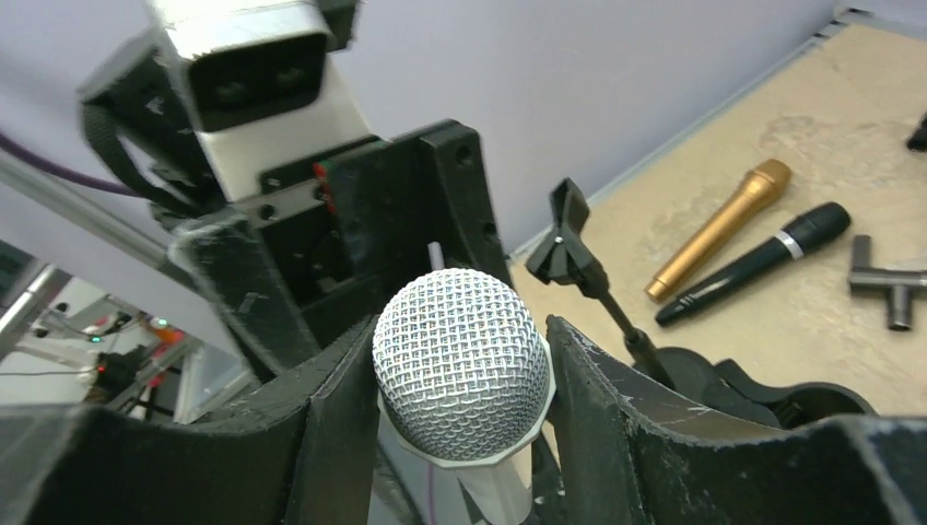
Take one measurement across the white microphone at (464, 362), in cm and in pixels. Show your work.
Actual span: about 5.0 cm
Edges: (443, 467), (483, 273)
Span in the image = sqrt((483 - 443)^2 + (467 - 273)^2) = 198 px
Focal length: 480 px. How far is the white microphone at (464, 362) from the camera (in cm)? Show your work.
Depth = focal length * actual span / span in the image = 480 * 5.0 / 198 = 12.1 cm
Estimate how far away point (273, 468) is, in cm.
6.1
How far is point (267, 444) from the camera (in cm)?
6.0
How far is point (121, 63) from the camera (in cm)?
18.3
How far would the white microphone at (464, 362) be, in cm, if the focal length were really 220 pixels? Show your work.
Depth = focal length * actual span / span in the image = 220 * 5.0 / 198 = 5.6 cm
